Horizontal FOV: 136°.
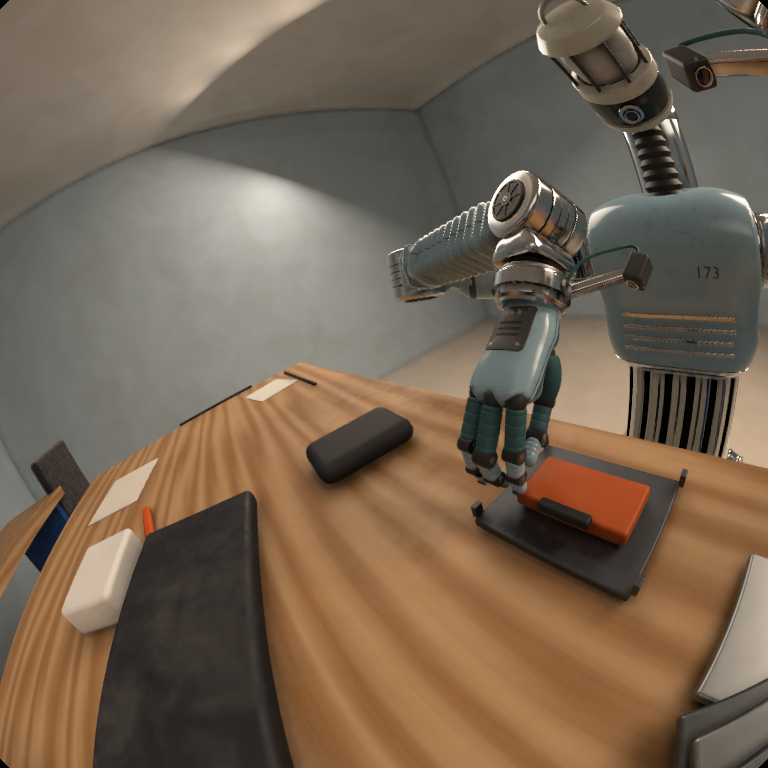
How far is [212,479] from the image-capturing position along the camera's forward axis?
472 mm

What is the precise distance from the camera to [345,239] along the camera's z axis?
2.609 meters

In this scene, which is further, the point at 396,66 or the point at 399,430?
the point at 396,66

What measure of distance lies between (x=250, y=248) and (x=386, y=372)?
162.3 centimetres

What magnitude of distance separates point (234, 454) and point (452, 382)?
199.5 centimetres

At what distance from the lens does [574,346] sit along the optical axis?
216.4cm

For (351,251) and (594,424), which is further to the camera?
(351,251)

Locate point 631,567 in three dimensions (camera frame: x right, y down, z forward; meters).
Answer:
(0.154, 0.114, 0.136)

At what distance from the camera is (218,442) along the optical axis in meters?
0.628

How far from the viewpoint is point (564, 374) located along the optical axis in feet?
6.103

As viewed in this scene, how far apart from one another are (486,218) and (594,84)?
0.298 meters

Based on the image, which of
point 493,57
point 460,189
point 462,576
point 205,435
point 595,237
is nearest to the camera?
point 462,576

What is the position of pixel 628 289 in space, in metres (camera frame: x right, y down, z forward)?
(0.357, -0.138, 0.364)

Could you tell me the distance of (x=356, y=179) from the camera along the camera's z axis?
256.6 cm

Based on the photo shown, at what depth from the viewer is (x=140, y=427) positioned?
1.920m

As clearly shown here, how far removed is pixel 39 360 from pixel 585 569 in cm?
295.2

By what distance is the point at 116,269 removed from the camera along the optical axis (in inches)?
65.85

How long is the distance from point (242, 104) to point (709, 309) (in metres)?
2.953

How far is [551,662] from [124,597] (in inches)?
15.69

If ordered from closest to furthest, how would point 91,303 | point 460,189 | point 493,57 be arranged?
point 91,303 < point 493,57 < point 460,189

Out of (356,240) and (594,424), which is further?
(356,240)

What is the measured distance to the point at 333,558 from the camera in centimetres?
25.2

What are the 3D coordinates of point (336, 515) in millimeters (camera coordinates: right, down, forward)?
(-48, 133, 307)
